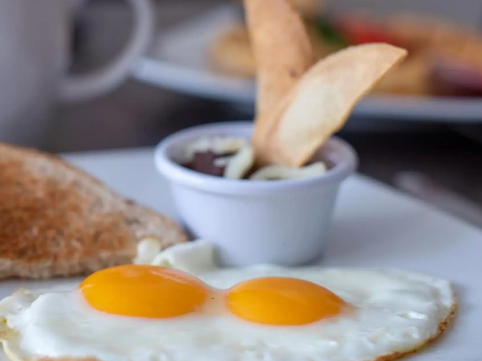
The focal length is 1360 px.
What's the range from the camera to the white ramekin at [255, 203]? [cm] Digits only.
47.7

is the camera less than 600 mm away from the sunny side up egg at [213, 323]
yes

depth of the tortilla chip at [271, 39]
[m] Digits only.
0.501

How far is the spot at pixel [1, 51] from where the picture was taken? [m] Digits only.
0.571

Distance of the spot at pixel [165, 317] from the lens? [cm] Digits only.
41.0

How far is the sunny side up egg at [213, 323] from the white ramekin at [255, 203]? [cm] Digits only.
7.8

